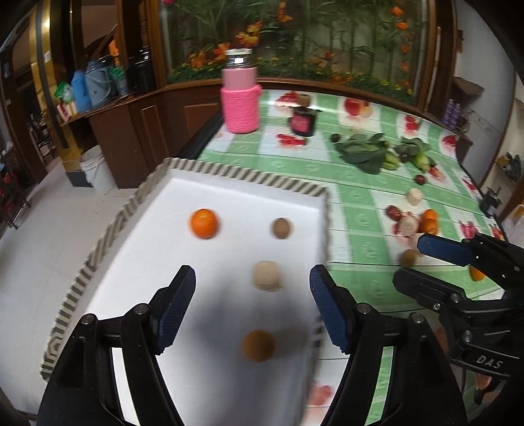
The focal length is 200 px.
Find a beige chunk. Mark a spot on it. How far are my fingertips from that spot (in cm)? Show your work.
Where the fingertips would meet: at (252, 267), depth ≈ 13.1 cm
Beige chunk: at (266, 274), depth ≈ 17.6 cm
Forward = object depth - fingertip depth = 17.6 - 13.1 = 4.5 cm
Right of the fingertips ≈ 1.3 cm
Down from the fingertips ≈ 1.8 cm
Distance = √(forward² + right² + down²) = √(4.5² + 1.3² + 1.8²) = 5.0 cm
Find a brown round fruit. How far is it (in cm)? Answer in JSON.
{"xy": [259, 343], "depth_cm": 13.5}
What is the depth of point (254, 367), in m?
0.131
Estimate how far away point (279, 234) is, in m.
0.212
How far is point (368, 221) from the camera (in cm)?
24.3
